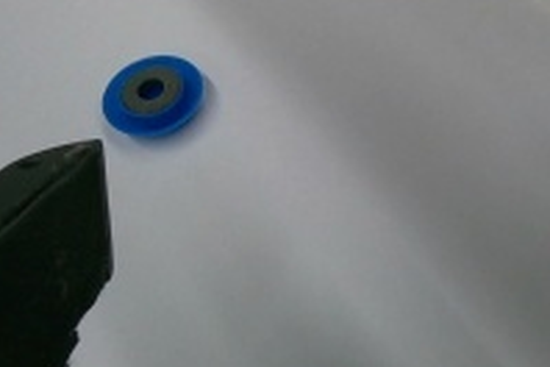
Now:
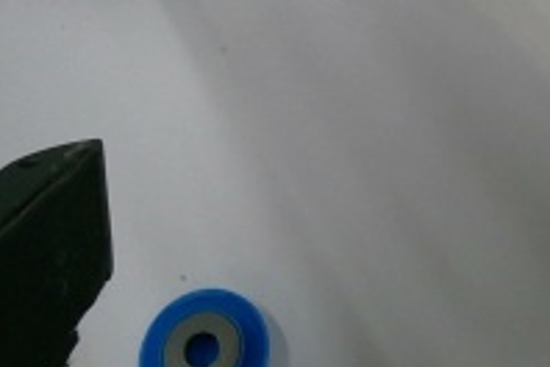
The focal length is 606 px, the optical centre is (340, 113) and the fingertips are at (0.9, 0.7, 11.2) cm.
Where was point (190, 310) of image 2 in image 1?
[144, 66]
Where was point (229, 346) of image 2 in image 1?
[171, 86]
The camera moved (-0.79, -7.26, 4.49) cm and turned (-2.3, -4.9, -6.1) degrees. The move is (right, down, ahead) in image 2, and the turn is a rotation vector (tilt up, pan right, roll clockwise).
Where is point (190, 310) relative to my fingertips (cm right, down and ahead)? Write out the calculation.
Match in image 1: (144, 66)
Lens distortion: small
With the camera's turn undone = (144, 66) rotated by (2.3, 4.9, 6.1) degrees = (206, 25)
Disparity in y = 25 - 310 = -285 px
Pixels from centre = 25 - 113 = -88 px
Depth = (focal length × move down - pixels from centre × move ahead) / disparity = (606 × (-7.26) - (-88) × 4.49) / (-285) = (-4399.56 - (-395.12)) / (-285) = -4004.44 / (-285) = 14.1 cm
Right of the camera = (x - centre x) × depth / focal length = (190 - 340) × 14.1 / 606 = -3.5 cm
Down from the camera = (y - centre y) × depth / focal length = (310 - 113) × 14.1 / 606 = 4.6 cm
From the fingertips = (right, down, depth) - fingertips = (-3.5, 4.6, 14.1) - (0.9, 0.7, 11.2) = (-4.4, 3.9, 2.9) cm
Between the fingers? no
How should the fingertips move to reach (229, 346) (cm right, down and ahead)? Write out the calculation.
Match in image 1: (171, 86)
Lens distortion: small
With the camera's turn undone = (171, 86) rotated by (2.3, 4.9, 6.1) degrees = (230, 48)
Disparity in y = 48 - 346 = -298 px
Pixels from centre = 48 - 113 = -65 px
Depth = (focal length × move down - pixels from centre × move ahead) / disparity = (606 × (-7.26) - (-65) × 4.49) / (-298) = (-4399.56 - (-291.85)) / (-298) = -4107.71 / (-298) = 13.8 cm
Right of the camera = (x - centre x) × depth / focal length = (229 - 340) × 13.8 / 606 = -2.5 cm
Down from the camera = (y - centre y) × depth / focal length = (346 - 113) × 13.8 / 606 = 5.3 cm
From the fingertips = (right, down, depth) - fingertips = (-2.5, 5.3, 13.8) - (0.9, 0.7, 11.2) = (-3.4, 4.6, 2.6) cm
Between the fingers? no
